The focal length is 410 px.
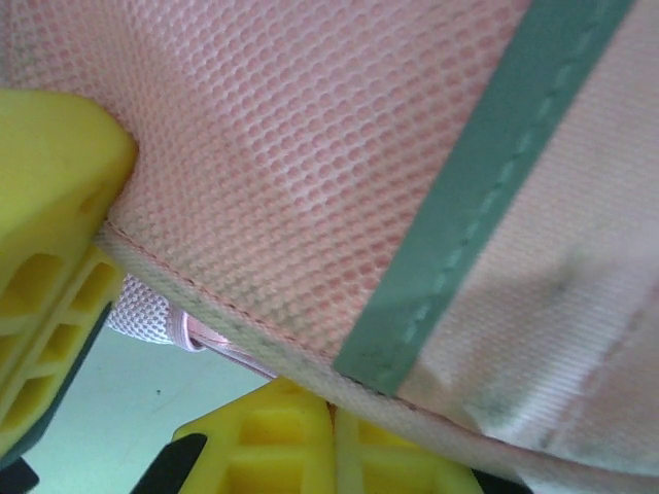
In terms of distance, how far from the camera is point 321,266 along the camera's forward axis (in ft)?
0.20

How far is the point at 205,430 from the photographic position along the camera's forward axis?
0.07 metres

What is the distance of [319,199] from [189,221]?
23 millimetres

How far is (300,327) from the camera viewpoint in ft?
0.21

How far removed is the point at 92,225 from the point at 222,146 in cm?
2.6

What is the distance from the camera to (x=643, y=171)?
0.05 m

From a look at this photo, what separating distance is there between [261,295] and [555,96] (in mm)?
50

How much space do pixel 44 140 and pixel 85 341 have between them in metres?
0.04

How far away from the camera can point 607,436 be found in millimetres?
54

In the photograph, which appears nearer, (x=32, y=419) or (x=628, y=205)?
(x=628, y=205)

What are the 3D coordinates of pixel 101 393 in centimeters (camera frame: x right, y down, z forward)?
(-13.9, 9.0, 24.7)

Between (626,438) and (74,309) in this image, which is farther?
(74,309)

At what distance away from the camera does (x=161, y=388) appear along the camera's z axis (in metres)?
0.23

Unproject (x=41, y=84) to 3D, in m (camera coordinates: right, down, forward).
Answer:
(-0.052, -0.030, 0.073)

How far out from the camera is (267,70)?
61mm

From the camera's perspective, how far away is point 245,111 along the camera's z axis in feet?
0.20

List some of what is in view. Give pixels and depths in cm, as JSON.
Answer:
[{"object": "student bag", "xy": [309, 154], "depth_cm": 6.0}]
